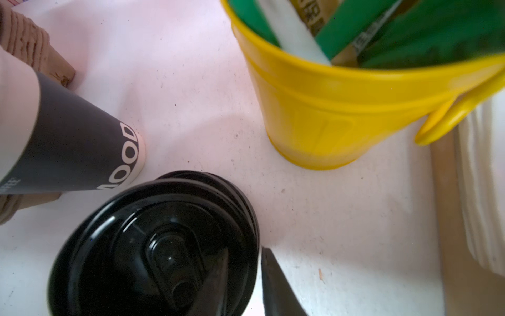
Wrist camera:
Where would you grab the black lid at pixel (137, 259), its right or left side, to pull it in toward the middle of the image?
right
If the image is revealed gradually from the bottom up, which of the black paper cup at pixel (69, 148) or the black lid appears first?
the black lid
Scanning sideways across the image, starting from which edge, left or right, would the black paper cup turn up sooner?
left
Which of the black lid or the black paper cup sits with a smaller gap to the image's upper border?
the black paper cup
